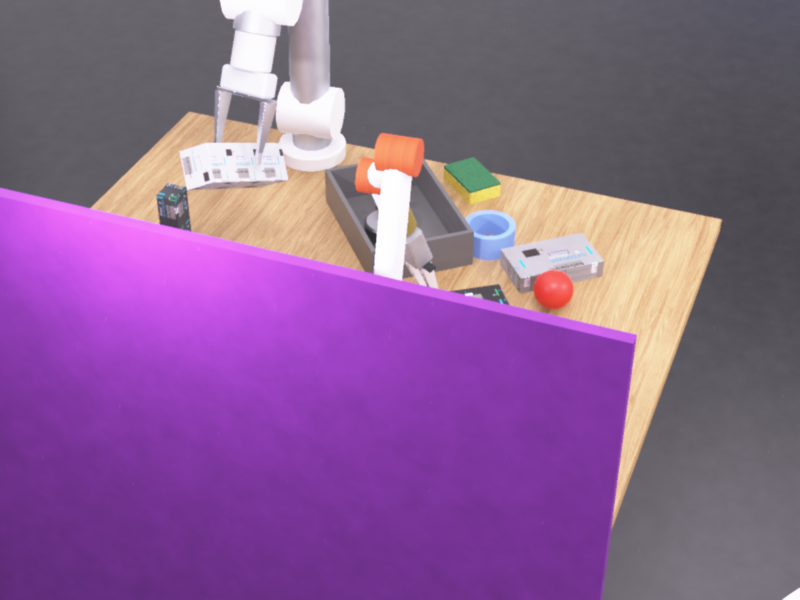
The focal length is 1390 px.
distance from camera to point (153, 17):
518 cm
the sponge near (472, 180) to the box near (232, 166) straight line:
58 cm
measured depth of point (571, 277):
257 cm
